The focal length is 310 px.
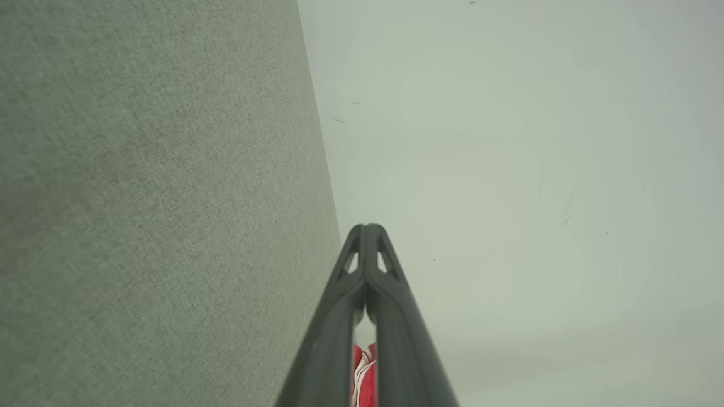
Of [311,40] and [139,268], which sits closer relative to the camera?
[139,268]

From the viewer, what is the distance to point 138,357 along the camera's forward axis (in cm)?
14.6

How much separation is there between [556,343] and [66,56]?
2.887 ft

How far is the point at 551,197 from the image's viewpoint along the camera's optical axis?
0.535 m

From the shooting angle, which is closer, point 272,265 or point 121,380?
point 121,380

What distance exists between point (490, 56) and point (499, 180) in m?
0.207

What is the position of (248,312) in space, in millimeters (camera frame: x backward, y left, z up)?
(-239, 92, -89)

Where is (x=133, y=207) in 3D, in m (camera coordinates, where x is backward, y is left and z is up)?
(-0.146, 0.113, -0.002)

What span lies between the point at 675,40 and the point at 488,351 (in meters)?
0.680

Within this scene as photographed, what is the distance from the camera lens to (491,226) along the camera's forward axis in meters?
0.577

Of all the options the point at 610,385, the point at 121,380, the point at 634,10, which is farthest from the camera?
the point at 610,385

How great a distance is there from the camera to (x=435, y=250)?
618 mm

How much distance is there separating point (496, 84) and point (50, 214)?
0.563m

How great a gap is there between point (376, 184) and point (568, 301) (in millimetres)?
479

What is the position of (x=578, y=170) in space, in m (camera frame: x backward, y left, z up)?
(-0.508, -0.371, 0.058)

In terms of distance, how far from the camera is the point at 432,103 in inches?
21.18

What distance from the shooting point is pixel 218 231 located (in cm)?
20.6

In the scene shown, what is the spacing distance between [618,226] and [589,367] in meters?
0.392

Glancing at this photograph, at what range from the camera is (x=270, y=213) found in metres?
0.279

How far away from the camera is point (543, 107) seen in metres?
0.484

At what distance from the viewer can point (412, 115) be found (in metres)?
0.552

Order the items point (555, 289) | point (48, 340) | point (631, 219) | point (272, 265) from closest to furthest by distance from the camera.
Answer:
point (48, 340) → point (272, 265) → point (631, 219) → point (555, 289)
